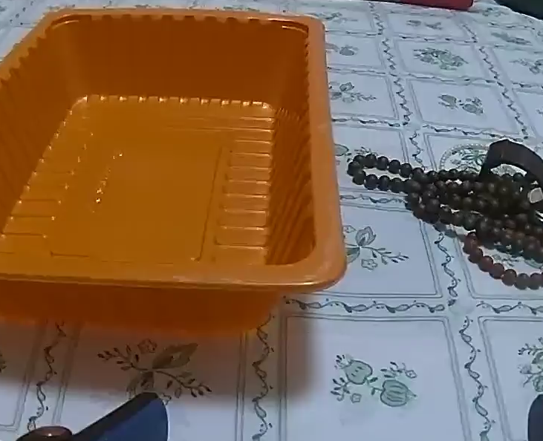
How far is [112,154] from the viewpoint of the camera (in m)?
0.356

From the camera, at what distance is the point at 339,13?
56.6 centimetres

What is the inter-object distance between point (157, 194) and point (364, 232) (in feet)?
0.406

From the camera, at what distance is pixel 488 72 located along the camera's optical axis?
1.573ft

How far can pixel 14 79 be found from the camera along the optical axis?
1.053 ft

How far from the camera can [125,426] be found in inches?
4.29

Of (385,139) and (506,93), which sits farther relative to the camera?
(506,93)

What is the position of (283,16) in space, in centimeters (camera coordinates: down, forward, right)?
(-14.8, 38.3, 0.5)

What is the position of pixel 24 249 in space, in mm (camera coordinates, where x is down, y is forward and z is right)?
(14, 290, -139)

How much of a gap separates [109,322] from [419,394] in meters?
0.145

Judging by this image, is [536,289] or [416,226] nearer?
[536,289]

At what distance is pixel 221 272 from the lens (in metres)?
0.195

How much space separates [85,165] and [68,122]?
58 millimetres

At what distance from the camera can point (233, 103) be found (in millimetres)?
405

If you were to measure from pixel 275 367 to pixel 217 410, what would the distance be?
34 mm

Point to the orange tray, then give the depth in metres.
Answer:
(319,106), 0.291 metres

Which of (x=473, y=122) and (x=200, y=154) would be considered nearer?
(x=200, y=154)

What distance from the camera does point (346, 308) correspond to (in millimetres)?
270
